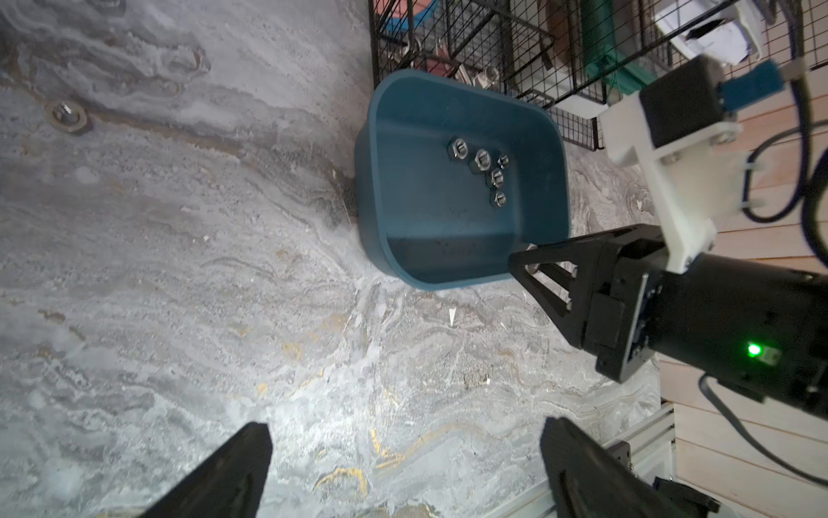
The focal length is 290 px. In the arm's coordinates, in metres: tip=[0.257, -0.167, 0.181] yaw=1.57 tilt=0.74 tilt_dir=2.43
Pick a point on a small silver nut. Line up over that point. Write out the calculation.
Small silver nut: at (498, 198)
Where the gripper would land: (302, 343)
Gap right in the image ≈ 0.219 m
Gap up in the image ≈ 0.141 m
Image right, in the arm's axes = (cos(yaw), sin(yaw)) = (cos(1.57), sin(1.57)) = (0.001, 1.000)
Image up, in the arm's axes = (-sin(yaw), cos(yaw)) = (-1.000, 0.001)
Move = gap right · image right + gap up · image up = 0.219 · (0.001, 1.000) + 0.141 · (-1.000, 0.001) = (-0.141, 0.219) m
New position = tip + move = (0.257, -0.167) + (-0.141, 0.219) = (0.116, 0.052) m
Length of the move = √((-0.141)² + 0.219²) = 0.260 m
Lined up before the move (within 0.02 m)? 0.260 ≥ 0.02, so no
